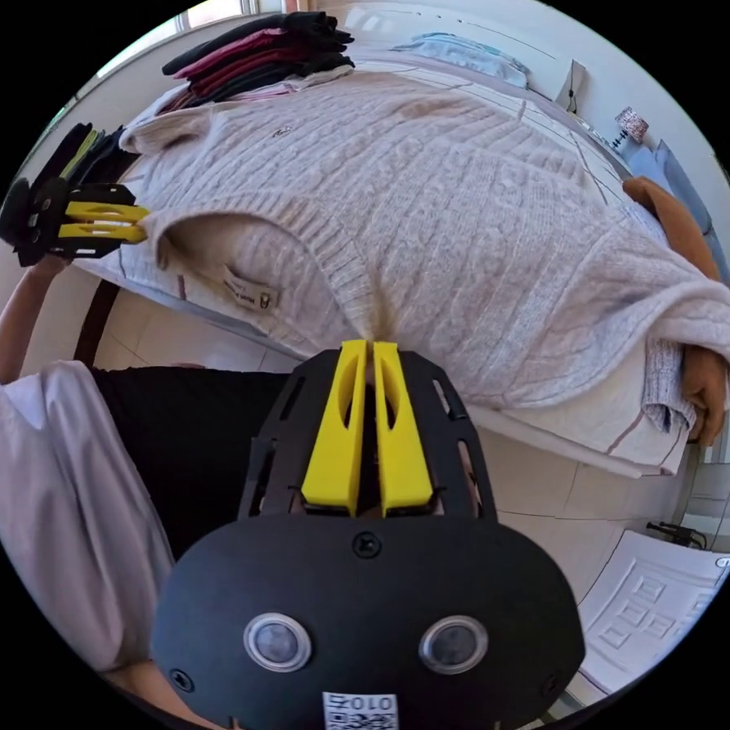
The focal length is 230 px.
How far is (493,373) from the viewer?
0.512 feet

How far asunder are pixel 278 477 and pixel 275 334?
0.163 meters

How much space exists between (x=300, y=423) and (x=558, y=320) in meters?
0.180

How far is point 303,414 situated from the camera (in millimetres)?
82

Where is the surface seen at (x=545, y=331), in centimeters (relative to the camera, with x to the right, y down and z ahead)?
(13.0, -2.6, 13.4)

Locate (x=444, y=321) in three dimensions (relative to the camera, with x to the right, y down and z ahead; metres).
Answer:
(0.054, -0.030, 0.150)

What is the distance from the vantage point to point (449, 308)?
0.146 metres

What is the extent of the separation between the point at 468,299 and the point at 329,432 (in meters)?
0.123

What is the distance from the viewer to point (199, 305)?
0.705 ft

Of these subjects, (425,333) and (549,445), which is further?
(549,445)

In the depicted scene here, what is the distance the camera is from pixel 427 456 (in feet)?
0.225

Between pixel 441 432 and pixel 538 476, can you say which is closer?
pixel 441 432

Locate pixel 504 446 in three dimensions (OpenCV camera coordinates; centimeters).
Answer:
(49.2, 28.5, 68.7)

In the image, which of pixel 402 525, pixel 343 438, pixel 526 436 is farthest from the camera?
pixel 526 436

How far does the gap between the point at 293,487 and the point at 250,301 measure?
17.9 centimetres

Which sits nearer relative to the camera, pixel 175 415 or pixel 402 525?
pixel 402 525

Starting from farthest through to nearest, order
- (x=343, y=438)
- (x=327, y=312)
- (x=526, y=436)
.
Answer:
1. (x=526, y=436)
2. (x=327, y=312)
3. (x=343, y=438)

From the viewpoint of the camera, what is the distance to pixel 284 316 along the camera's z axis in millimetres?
194

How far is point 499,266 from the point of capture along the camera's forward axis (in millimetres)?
127

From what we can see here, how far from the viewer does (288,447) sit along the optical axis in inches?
2.79

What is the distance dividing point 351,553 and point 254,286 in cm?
20.2

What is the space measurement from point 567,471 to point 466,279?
110.5cm

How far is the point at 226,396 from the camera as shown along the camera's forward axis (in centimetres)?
20.0
